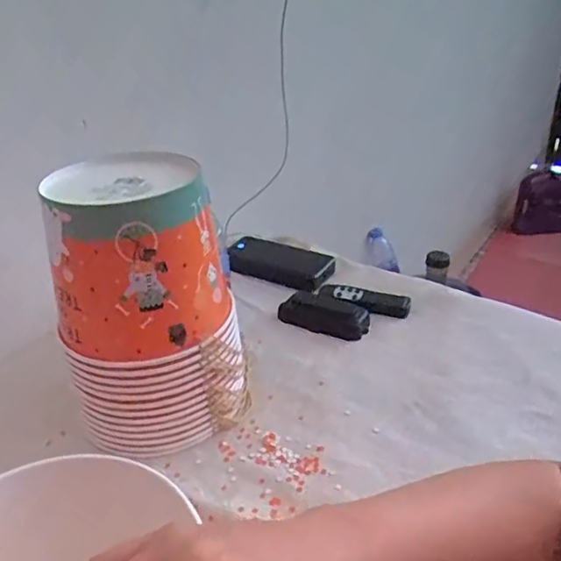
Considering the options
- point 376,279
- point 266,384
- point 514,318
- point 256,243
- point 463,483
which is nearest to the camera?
point 463,483

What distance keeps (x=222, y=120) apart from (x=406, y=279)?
476 millimetres

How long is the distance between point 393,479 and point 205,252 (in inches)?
9.71

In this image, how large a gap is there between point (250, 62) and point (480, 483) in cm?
72.6

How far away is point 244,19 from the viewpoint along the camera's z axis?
0.821 meters

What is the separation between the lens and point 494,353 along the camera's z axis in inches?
23.47

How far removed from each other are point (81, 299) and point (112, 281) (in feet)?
0.115

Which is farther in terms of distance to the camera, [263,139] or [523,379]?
[263,139]

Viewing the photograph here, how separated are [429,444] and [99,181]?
1.217 ft

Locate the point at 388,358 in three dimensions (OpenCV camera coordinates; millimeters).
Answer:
(118, 84, 607)

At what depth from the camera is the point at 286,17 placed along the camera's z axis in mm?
740

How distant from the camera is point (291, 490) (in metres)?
0.459

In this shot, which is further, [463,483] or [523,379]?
[523,379]

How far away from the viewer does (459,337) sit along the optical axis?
0.619 meters

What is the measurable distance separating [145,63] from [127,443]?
29.71 inches

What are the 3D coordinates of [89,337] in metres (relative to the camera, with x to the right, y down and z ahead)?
(-0.157, 0.047, 0.460)

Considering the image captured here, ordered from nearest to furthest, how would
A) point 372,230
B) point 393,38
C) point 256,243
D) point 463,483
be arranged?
point 463,483 < point 393,38 < point 256,243 < point 372,230

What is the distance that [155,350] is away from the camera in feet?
1.504

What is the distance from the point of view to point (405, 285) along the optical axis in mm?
729

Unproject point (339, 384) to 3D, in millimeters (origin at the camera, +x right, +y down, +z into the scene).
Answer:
(61, 107, 574)

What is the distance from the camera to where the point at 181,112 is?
1.047 m

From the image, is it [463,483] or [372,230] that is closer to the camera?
[463,483]

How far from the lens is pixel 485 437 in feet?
1.657
